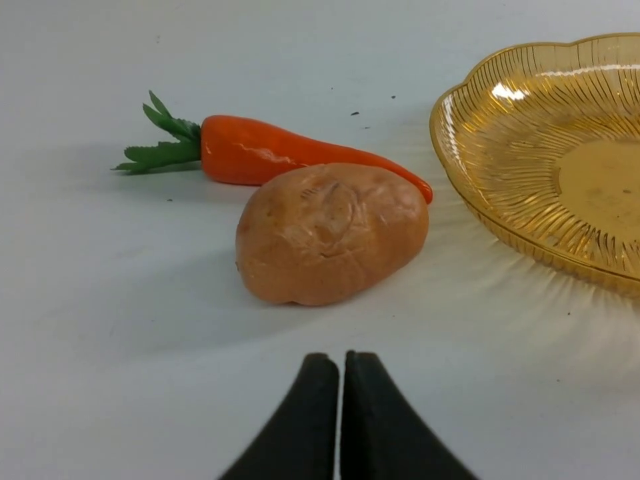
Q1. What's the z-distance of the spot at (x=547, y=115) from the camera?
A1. ~15 in

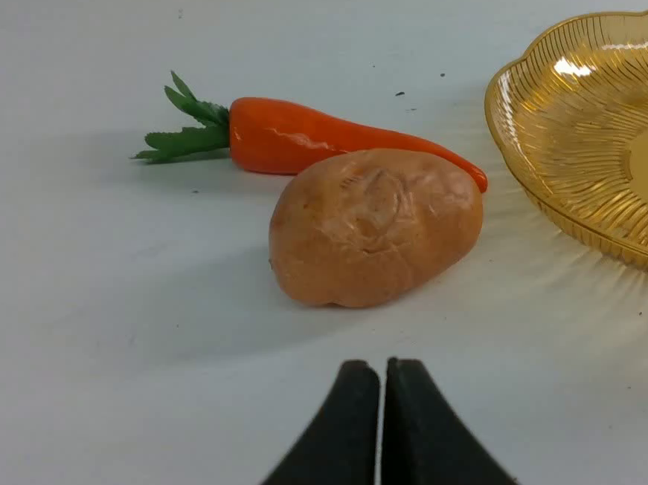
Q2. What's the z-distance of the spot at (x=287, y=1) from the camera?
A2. ~22 in

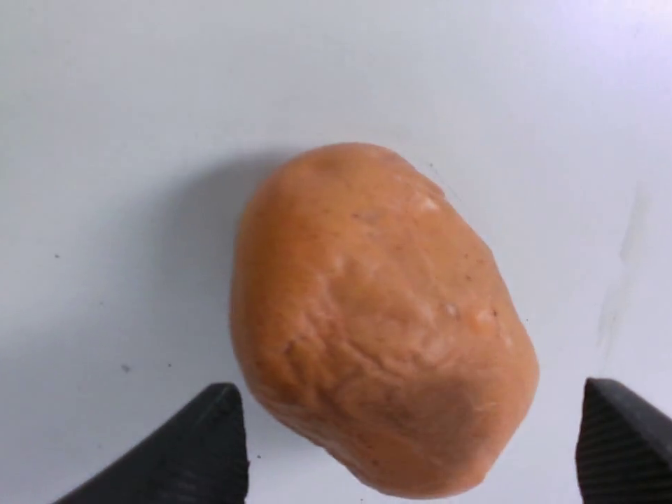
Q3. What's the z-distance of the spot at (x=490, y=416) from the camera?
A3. ~6 in

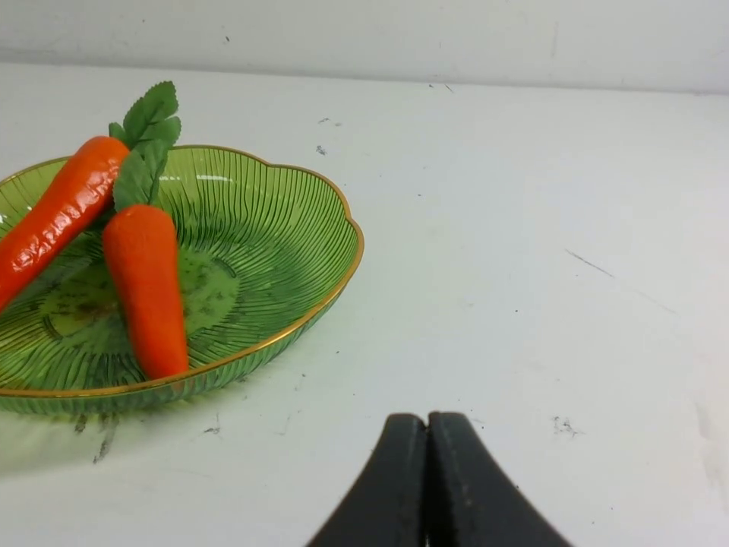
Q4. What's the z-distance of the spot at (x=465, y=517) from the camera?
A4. ~3 in

